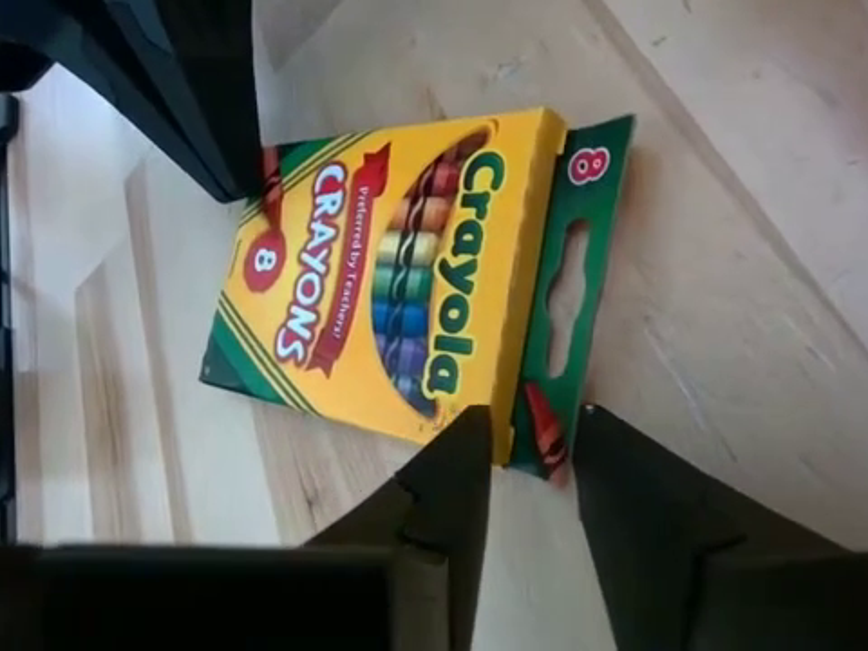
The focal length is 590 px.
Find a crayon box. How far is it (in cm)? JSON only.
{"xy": [371, 324], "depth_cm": 13.2}
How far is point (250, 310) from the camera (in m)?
0.158
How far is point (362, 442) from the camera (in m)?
0.133
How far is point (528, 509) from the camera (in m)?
0.108
